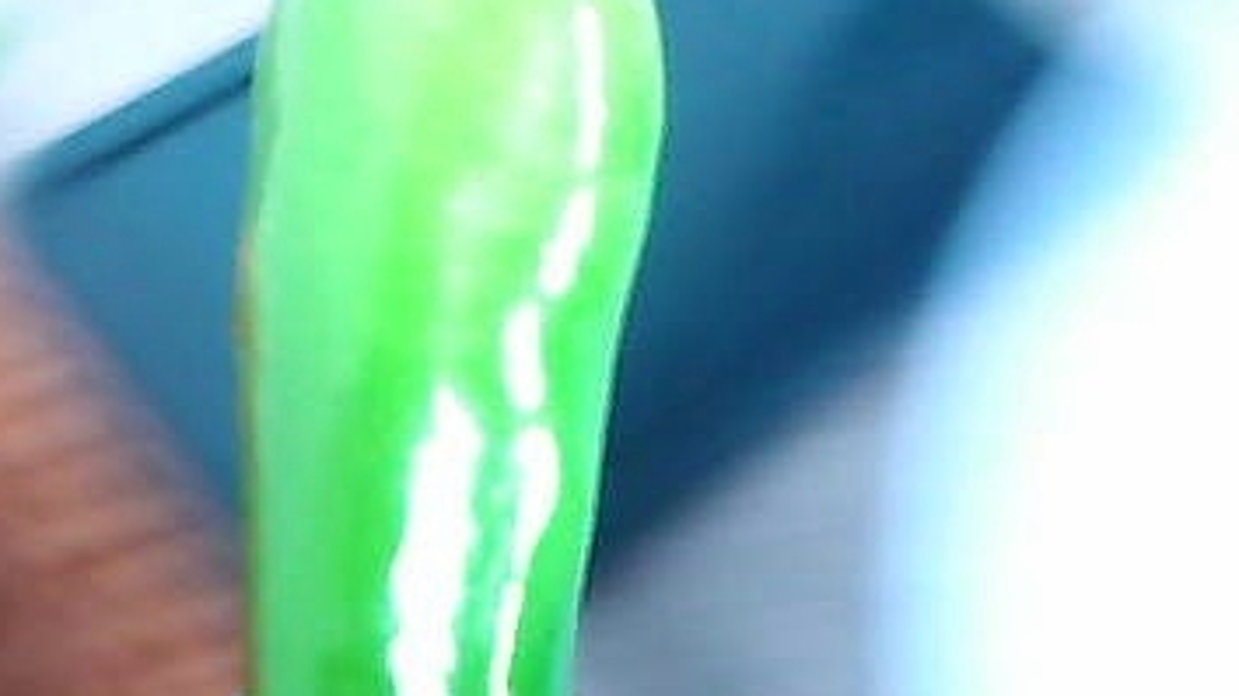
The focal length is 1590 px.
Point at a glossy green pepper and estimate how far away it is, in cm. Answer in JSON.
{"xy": [460, 82], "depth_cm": 9.4}
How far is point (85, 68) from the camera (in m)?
0.41
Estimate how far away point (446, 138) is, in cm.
9.4
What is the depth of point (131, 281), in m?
0.38
